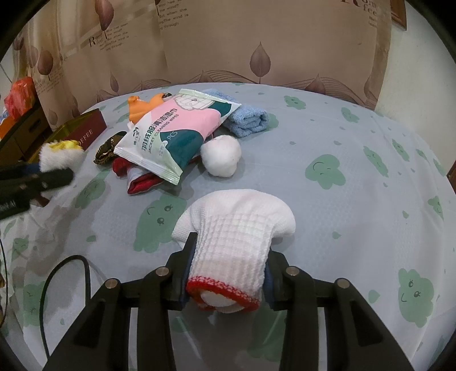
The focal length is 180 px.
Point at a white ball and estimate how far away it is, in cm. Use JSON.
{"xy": [221, 155], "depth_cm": 15.4}
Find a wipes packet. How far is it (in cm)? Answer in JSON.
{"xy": [176, 134], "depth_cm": 14.9}
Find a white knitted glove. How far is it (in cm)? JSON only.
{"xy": [233, 228], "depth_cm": 9.3}
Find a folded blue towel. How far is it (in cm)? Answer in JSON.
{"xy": [246, 118], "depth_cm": 20.2}
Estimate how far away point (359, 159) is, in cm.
18.6
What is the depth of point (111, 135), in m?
0.271
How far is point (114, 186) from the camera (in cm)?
17.8
